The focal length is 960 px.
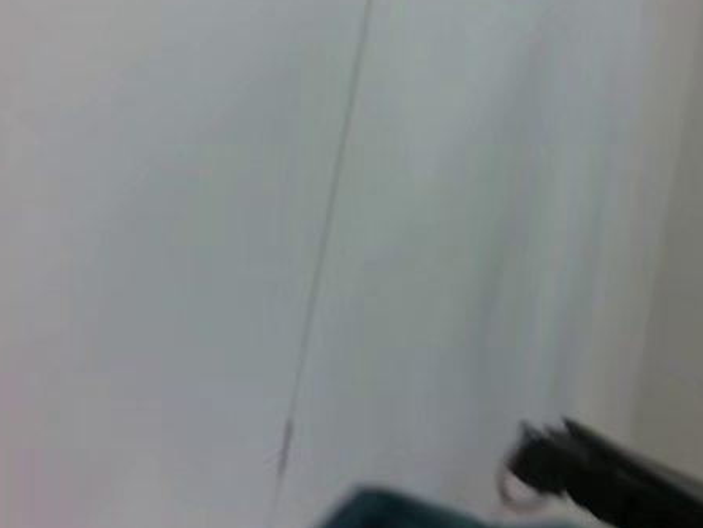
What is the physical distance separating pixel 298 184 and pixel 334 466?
260 mm

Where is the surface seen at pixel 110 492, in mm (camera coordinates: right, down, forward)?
(-149, 141, 607)

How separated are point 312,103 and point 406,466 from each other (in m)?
0.400

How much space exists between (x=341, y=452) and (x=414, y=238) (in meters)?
0.203

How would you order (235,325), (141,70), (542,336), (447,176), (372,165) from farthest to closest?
(542,336) → (447,176) → (372,165) → (235,325) → (141,70)

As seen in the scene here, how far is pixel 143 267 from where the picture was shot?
0.596 meters

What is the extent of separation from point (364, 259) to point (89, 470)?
312mm

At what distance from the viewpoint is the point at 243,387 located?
704 millimetres

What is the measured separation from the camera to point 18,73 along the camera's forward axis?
19.57 inches

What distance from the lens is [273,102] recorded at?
2.227 ft

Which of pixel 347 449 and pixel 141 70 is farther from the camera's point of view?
pixel 347 449

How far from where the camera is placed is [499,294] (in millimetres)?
1078

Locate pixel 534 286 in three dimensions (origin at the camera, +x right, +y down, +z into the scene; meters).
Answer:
(0.220, 0.027, 1.165)

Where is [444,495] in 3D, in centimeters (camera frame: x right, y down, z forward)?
(9.8, 24.5, 103.5)

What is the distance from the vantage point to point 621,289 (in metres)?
1.474

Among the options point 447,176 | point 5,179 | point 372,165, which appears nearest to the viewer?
point 5,179

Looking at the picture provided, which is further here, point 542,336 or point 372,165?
point 542,336

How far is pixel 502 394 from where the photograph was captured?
3.715 ft

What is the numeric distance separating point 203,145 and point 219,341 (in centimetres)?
14.0

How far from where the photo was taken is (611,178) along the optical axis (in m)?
1.353

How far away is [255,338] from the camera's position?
708 millimetres

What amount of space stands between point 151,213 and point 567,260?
77.1cm

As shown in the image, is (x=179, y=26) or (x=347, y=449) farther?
(x=347, y=449)
